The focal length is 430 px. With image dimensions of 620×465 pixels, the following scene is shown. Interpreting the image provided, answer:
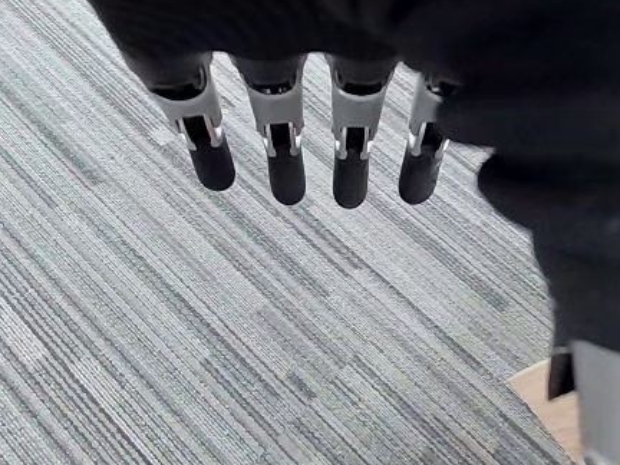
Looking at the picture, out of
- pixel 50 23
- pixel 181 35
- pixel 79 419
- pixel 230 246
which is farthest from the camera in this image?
pixel 50 23

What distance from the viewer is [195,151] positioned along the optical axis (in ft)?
0.513

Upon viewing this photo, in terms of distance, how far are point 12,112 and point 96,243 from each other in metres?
0.274

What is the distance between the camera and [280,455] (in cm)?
51.2

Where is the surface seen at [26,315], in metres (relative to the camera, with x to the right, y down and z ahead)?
(-0.354, 0.105, 0.560)

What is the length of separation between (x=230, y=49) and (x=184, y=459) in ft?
1.746

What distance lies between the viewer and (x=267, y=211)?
0.715 metres

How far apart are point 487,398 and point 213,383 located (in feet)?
1.262

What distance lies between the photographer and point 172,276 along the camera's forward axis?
0.624 metres

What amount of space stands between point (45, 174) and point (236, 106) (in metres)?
0.331

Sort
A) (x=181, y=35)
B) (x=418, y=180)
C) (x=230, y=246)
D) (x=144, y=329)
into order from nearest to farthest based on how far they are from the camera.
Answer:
(x=181, y=35) → (x=418, y=180) → (x=144, y=329) → (x=230, y=246)

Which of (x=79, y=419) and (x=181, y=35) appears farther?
(x=79, y=419)

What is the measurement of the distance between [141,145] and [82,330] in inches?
12.59

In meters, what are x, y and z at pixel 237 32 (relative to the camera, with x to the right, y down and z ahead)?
(-0.010, -0.028, 0.065)

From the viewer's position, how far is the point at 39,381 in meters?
0.521

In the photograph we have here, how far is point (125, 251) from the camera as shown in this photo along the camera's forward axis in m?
0.633

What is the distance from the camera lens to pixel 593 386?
0.045 m

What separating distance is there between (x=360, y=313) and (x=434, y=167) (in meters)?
0.516

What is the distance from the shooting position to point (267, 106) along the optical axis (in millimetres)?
155

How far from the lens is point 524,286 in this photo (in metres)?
0.719

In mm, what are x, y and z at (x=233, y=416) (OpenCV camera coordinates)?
(-96, 230, 529)

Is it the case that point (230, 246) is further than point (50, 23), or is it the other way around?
point (50, 23)
